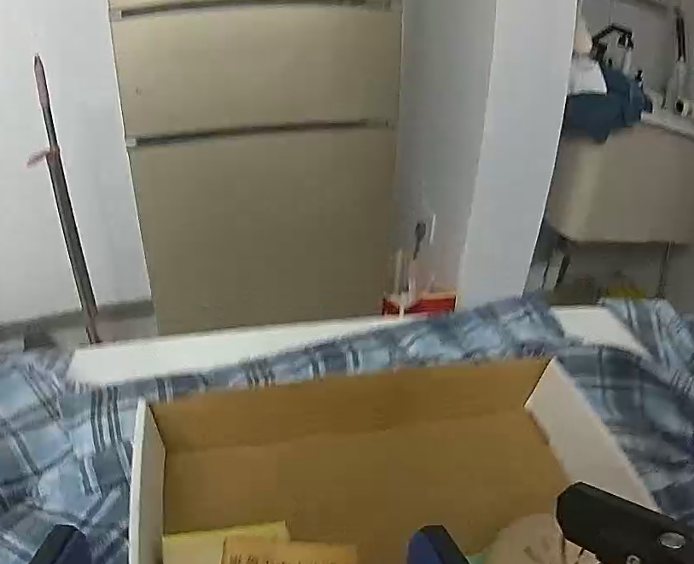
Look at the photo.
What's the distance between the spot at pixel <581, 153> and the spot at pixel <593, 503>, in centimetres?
Estimated: 136.0 centimetres.
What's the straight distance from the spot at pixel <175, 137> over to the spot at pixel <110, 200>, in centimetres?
Roughly 60.9 centimetres.
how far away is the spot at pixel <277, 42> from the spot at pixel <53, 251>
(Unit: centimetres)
They're about 97.5 centimetres apart.
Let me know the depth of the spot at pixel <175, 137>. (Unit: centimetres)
It's about 90.1 centimetres away.
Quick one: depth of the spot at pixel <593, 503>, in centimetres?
13.3 centimetres or so.
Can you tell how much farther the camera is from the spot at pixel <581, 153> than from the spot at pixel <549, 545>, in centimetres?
I'd say 108.6 centimetres.
